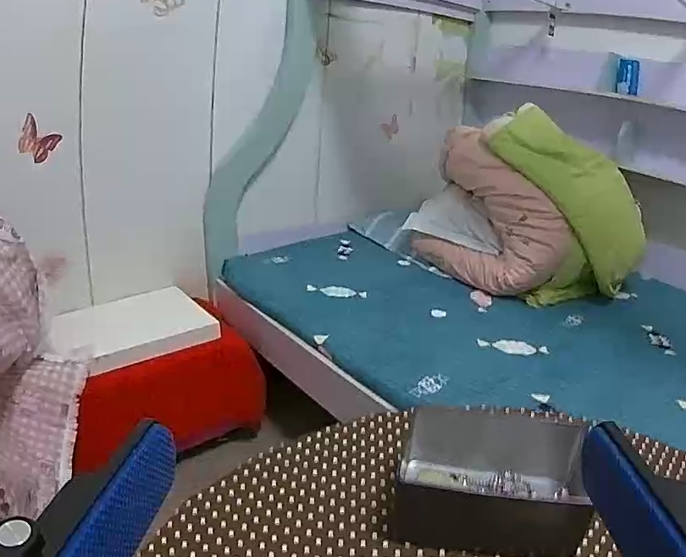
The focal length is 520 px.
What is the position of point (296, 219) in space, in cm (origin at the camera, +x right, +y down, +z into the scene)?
(-15.8, -20.0, 176.2)

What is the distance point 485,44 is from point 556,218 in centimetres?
102.6

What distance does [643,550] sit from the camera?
0.07 m

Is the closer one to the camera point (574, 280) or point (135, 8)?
point (135, 8)

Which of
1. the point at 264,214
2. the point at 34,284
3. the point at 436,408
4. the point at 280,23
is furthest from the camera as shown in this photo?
the point at 264,214

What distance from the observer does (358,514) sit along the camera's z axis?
37.9cm

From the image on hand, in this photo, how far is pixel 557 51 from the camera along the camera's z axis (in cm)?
172.7

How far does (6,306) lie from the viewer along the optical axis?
0.94 metres

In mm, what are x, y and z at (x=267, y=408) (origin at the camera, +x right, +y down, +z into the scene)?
(-245, 414, 1616)

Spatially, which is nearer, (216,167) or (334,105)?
(216,167)

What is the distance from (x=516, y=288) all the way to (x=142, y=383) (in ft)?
3.38

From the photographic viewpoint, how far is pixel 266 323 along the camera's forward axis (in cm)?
137.6

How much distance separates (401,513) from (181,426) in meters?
1.09

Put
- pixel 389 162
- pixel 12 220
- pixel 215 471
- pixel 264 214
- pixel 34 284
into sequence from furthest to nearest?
1. pixel 389 162
2. pixel 264 214
3. pixel 215 471
4. pixel 12 220
5. pixel 34 284

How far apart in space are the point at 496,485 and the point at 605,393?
2.457 ft

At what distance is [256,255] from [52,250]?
2.145ft

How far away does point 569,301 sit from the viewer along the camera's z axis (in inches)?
56.50

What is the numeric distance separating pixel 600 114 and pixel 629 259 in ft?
1.92

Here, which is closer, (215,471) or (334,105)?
(215,471)

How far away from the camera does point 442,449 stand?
0.42 meters

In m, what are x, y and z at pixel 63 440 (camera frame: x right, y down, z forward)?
(-0.633, 0.359, 1.005)

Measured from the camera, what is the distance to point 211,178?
5.003 feet

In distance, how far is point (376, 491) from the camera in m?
0.40
